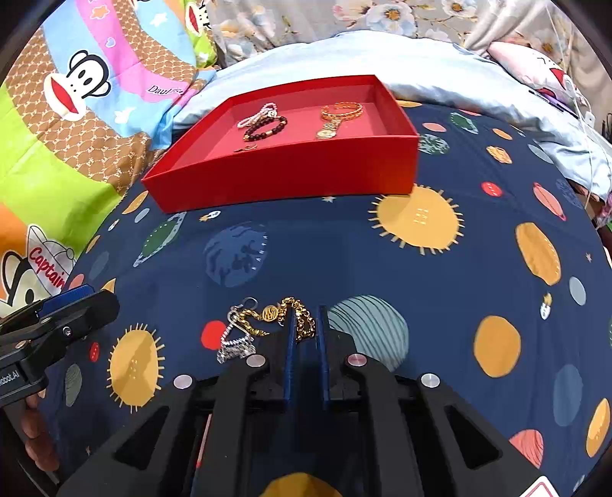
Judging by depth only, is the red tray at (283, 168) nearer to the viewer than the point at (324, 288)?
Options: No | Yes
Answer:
No
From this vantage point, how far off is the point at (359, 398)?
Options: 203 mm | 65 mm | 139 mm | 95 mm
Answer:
65 mm
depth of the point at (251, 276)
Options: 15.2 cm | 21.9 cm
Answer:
15.2 cm
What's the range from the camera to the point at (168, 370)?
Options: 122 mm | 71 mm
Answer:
122 mm
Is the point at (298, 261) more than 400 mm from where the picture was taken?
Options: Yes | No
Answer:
No
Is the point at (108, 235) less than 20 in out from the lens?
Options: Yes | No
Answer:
Yes
